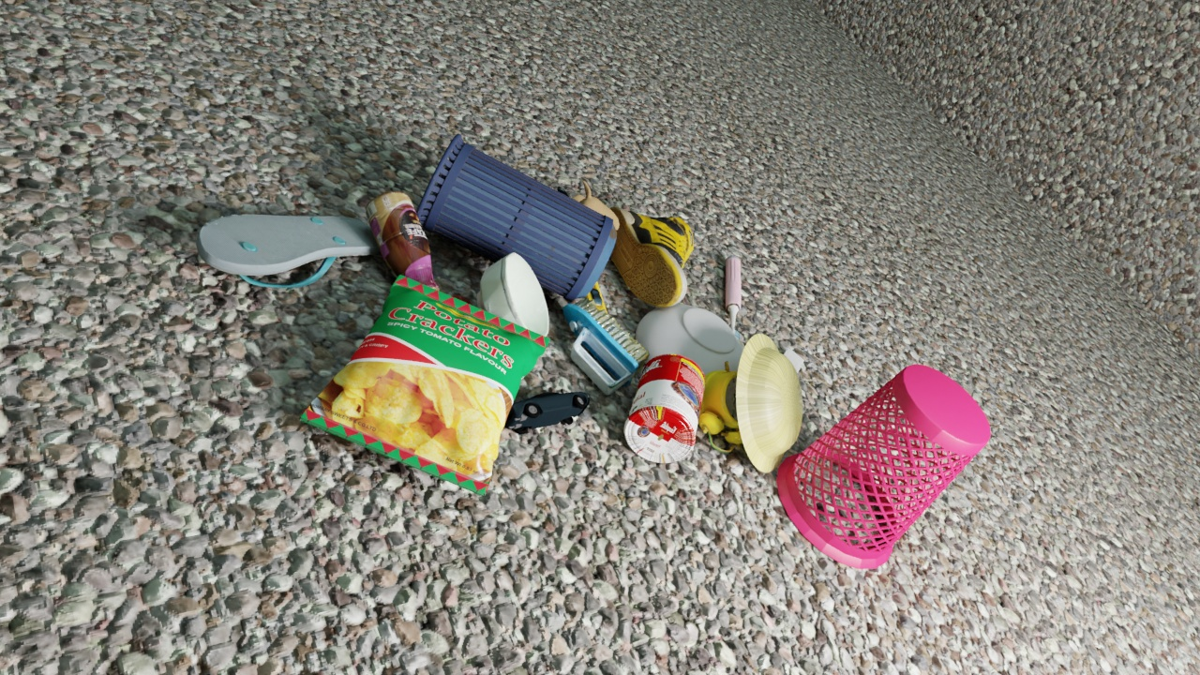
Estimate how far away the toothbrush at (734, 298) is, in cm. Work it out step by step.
Opposite edges: (733, 255), (733, 331)
Actual size across the line of sight ≈ 12.5 cm
Size in the image = 331 - 255 = 76 px
Focal length ≈ 860 px
Depth = focal length × actual size / size in the image = 860 × 12.5 / 76 = 141.4 cm
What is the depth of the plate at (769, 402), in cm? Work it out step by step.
Opposite edges: (765, 335), (765, 473)
Actual size across the line of sight ≈ 18.3 cm
Size in the image = 473 - 335 = 138 px
Depth = focal length × actual size / size in the image = 860 × 18.3 / 138 = 114.0 cm
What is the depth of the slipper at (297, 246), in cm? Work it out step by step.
Opposite edges: (198, 248), (374, 250)
Actual size across the line of sight ≈ 20.9 cm
Size in the image = √((374 - 198)² + (250 - 248)²) = 176 px
Depth = focal length × actual size / size in the image = 860 × 20.9 / 176 = 102.1 cm
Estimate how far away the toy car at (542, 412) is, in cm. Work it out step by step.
Opposite edges: (507, 417), (589, 402)
Actual size across the line of sight ≈ 9.8 cm
Size in the image = √((589 - 507)² + (417 - 402)²) = 83 px
Depth = focal length × actual size / size in the image = 860 × 9.8 / 83 = 101.5 cm
